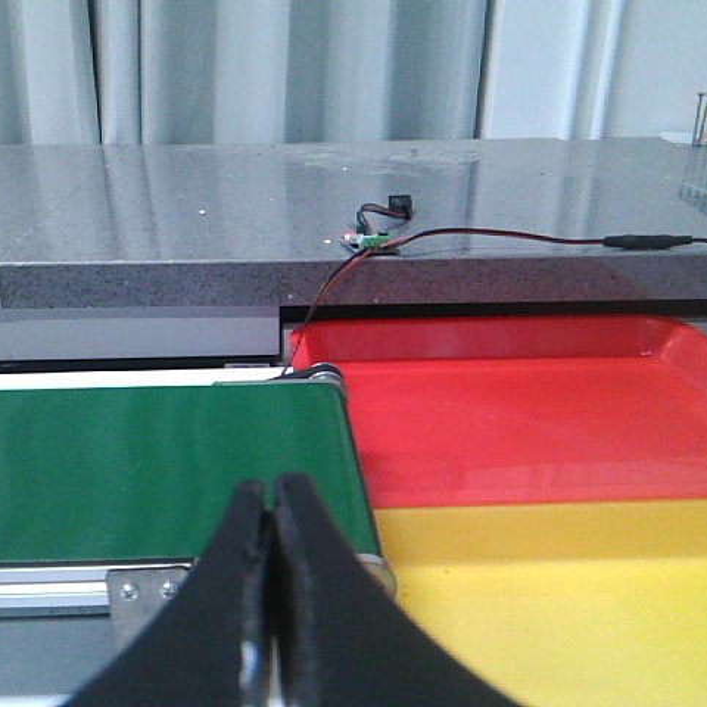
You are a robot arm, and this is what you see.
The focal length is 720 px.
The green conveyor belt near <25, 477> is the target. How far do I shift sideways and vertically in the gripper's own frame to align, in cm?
11.8 centimetres left and 11.3 centimetres down
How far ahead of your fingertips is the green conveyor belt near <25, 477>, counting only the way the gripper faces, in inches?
7.9 inches
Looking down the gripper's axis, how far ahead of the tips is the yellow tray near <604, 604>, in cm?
19.3 centimetres
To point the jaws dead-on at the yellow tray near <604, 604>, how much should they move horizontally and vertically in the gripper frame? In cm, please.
16.2 centimetres right and 17.7 centimetres down
